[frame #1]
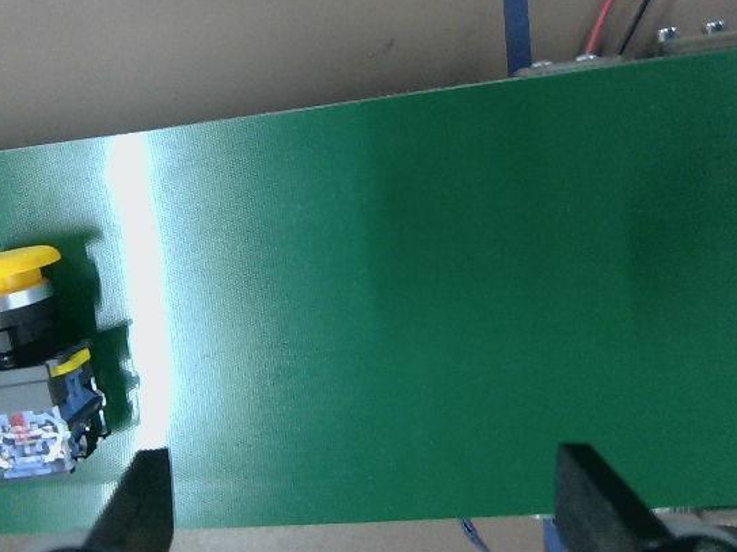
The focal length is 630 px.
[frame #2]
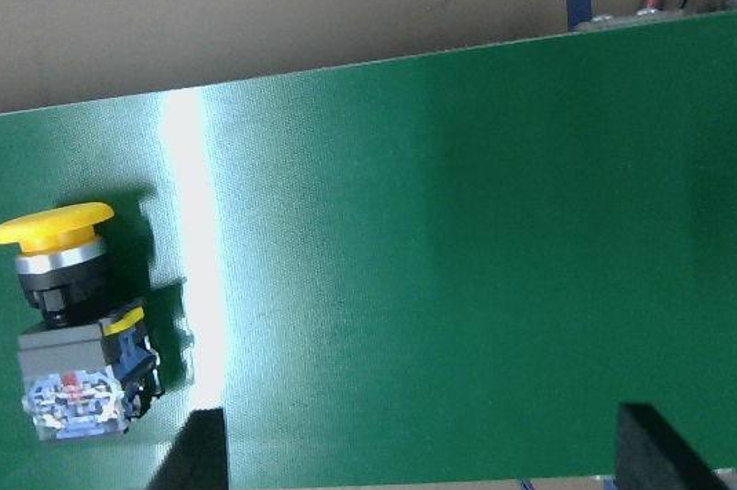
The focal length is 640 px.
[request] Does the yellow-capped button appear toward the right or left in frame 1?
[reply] Left
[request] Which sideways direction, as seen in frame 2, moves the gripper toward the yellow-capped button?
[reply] Left
